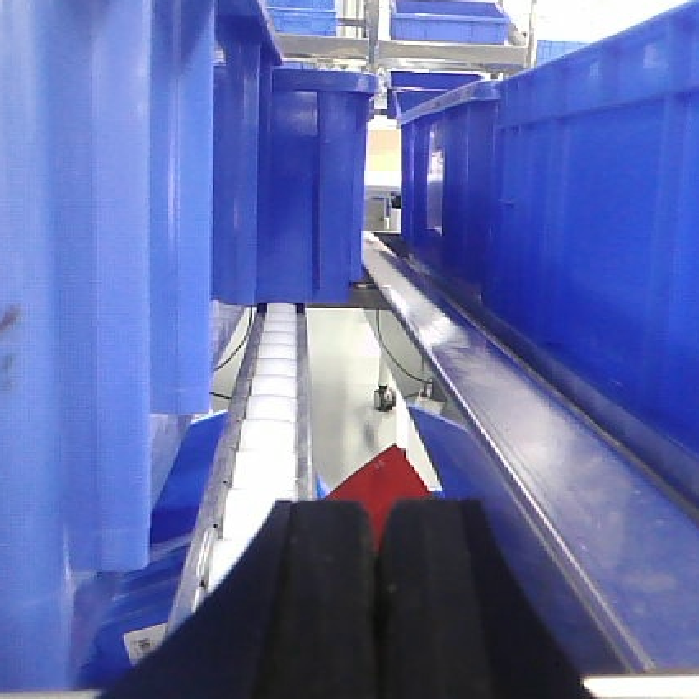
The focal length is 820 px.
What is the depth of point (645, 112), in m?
0.341
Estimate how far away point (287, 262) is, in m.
0.621
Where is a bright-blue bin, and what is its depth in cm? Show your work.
Location: (447, 134)
Edge pixels: (444, 273), (449, 92)
Size in the image = sqrt((449 - 444)^2 + (273 - 92)^2) = 181 px
Physical size: about 16.1 cm
Distance = focal length * physical size / size in the image = 820 * 16.1 / 181 = 72.9 cm
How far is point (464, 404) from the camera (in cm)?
40.0
